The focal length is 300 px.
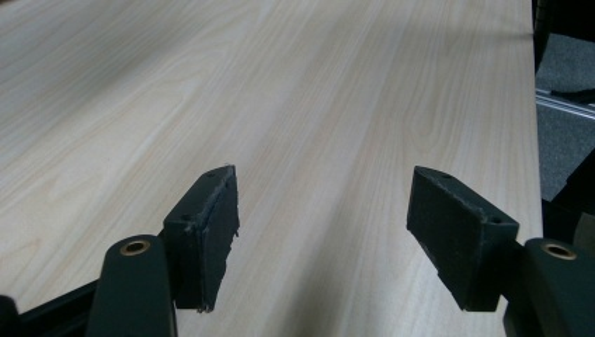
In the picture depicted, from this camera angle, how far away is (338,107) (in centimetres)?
20.7

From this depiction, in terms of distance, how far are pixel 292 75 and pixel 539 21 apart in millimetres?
247

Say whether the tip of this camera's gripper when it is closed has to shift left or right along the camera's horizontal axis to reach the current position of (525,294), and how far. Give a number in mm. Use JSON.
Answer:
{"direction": "right", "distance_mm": 38}

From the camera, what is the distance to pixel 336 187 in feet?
0.56

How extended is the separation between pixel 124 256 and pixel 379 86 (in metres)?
0.20

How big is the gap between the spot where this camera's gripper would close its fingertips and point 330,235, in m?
0.05

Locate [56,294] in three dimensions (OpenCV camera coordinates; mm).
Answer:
(-108, 57, 136)

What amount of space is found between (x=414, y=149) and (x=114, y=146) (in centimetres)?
18.4

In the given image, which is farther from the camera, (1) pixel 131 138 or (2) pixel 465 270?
(1) pixel 131 138

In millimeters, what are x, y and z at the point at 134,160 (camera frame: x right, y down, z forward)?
(-95, -4, 178)

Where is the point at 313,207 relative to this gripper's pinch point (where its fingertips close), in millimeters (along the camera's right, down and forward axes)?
(-1, 14, 52)

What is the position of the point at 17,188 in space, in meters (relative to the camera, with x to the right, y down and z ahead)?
(-0.153, 0.012, 0.166)

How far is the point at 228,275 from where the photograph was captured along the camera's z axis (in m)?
0.14

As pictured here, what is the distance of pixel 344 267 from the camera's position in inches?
5.77

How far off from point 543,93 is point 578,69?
0.877ft

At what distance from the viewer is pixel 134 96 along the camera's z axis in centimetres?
20.8

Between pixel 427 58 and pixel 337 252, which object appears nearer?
pixel 337 252

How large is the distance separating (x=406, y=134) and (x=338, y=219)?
0.254ft

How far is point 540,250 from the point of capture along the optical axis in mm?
64

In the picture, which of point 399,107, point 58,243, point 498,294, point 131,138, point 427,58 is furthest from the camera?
point 427,58

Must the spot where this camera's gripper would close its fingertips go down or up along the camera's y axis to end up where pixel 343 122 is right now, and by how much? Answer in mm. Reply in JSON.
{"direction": "up", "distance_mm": 36}

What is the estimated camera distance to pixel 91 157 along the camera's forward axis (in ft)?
0.58

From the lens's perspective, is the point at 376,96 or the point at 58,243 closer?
the point at 58,243

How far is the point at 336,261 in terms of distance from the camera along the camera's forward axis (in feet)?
0.49

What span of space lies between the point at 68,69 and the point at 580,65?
67.46 inches

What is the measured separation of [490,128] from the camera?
201mm

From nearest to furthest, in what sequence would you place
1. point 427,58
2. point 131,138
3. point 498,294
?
1. point 498,294
2. point 131,138
3. point 427,58
